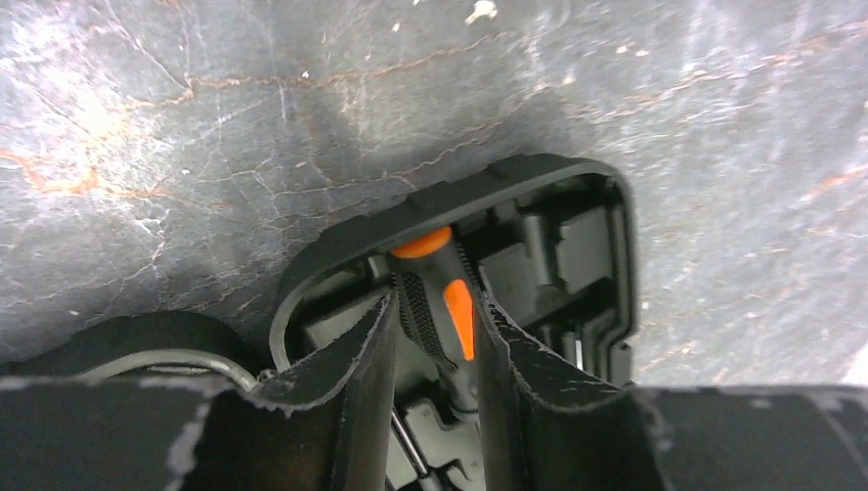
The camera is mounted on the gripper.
What's the left-right separation from the fingertips to the big orange-handled screwdriver at (432, 275)?
left by 0.1 cm
How far does the camera sit from the big orange-handled screwdriver at (432, 275)?
approximately 15.5 cm
